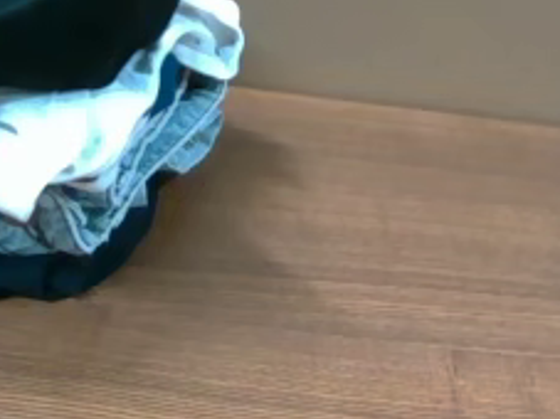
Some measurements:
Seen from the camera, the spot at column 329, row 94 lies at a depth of 63 centimeters.
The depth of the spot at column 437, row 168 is 54 centimeters.
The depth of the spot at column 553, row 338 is 40 centimeters.
